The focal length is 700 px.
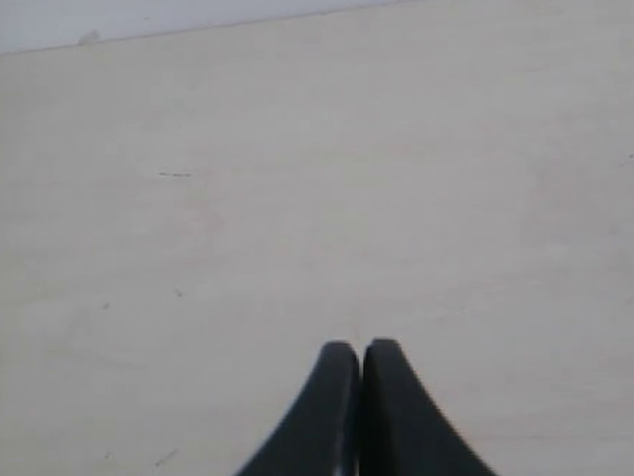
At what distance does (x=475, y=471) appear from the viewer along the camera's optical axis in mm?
79

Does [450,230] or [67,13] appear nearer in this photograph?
[450,230]

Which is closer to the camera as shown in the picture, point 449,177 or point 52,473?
point 52,473

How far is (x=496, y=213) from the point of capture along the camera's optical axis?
1.286 feet

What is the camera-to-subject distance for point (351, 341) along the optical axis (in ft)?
1.103

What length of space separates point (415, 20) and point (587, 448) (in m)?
0.430

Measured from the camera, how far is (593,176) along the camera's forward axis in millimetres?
403

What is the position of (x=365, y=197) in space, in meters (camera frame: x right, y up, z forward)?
(0.029, 0.025, 0.422)

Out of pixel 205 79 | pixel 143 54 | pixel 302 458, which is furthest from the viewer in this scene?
pixel 143 54

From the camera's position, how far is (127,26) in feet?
2.141

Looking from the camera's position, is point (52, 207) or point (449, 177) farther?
point (52, 207)

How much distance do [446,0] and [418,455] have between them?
612mm

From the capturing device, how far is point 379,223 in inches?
15.78

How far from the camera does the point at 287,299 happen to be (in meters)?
0.366

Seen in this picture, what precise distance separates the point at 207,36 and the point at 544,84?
0.313m

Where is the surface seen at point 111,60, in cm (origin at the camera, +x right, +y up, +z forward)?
(-17.9, 15.6, 62.8)

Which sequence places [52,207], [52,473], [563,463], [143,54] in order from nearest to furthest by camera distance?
[563,463]
[52,473]
[52,207]
[143,54]

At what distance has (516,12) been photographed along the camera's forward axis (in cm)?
59.3

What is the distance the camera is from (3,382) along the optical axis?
0.355m

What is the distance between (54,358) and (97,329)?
0.077 ft

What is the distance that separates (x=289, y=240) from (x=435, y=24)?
0.958 feet

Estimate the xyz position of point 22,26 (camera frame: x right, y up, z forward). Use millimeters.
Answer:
(-265, 191, 651)

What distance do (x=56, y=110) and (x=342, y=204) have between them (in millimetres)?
278
